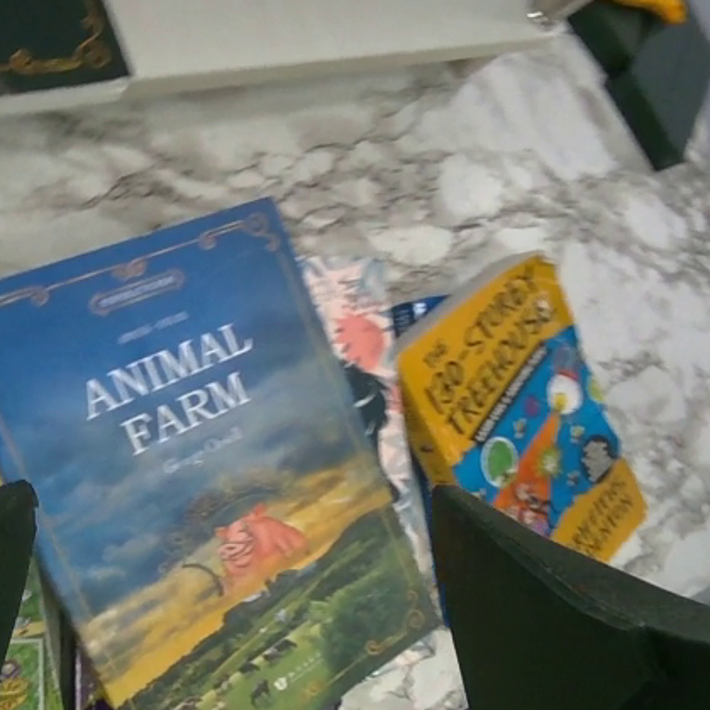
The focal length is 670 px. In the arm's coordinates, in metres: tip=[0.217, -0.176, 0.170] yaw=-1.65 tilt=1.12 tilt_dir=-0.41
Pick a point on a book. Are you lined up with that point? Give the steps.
Book: at (151, 377)
Going straight down, the gripper lands at: (78, 504)
Offset right in the picture ≈ 0.025 m
Offset up in the picture ≈ 0.047 m
Picture right, in the arm's axes = (cos(yaw), sin(yaw)) = (cos(-1.65), sin(-1.65)) = (-0.079, -0.997)
Picture up, in the arm's axes = (-sin(yaw), cos(yaw)) = (0.997, -0.079)
Move = offset right * picture right + offset up * picture up = 0.025 * (-0.079, -0.997) + 0.047 * (0.997, -0.079) = (0.045, -0.029) m
New position = tip + move = (0.217, -0.176) + (0.045, -0.029) = (0.262, -0.205) m
Distance to move = sqrt(0.045^2 + (-0.029)^2) = 0.054 m
Lined up (within 0.02 m)? 0.054 >= 0.02, so no
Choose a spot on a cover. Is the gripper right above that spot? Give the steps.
Cover: at (510, 424)
Going straight down, the gripper lands at: (78, 504)
Offset right in the picture ≈ 0.249 m
Offset up in the picture ≈ 0.047 m
Picture right, in the arm's axes = (cos(yaw), sin(yaw)) = (cos(-1.65), sin(-1.65)) = (-0.079, -0.997)
Picture up, in the arm's axes = (-sin(yaw), cos(yaw)) = (0.997, -0.079)
Move = offset right * picture right + offset up * picture up = 0.249 * (-0.079, -0.997) + 0.047 * (0.997, -0.079) = (0.027, -0.252) m
New position = tip + move = (0.217, -0.176) + (0.027, -0.252) = (0.244, -0.428) m
Distance to move = sqrt(0.027^2 + (-0.252)^2) = 0.253 m
Lined up (within 0.02 m)? 0.253 >= 0.02, so no
